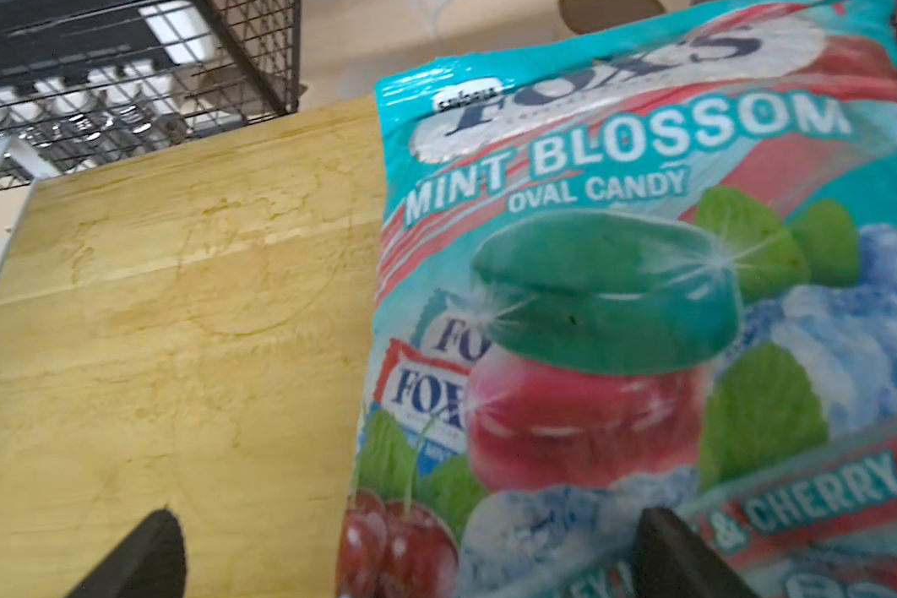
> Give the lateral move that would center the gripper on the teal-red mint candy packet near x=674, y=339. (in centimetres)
right by 4.7
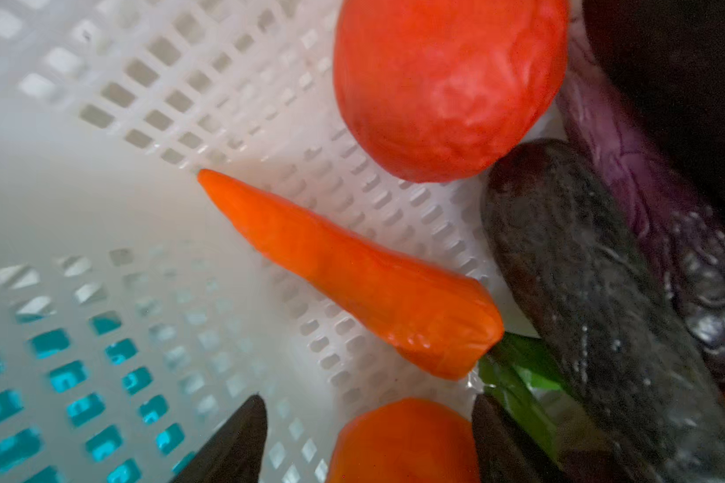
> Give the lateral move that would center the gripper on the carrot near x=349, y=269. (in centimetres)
left by 0.7
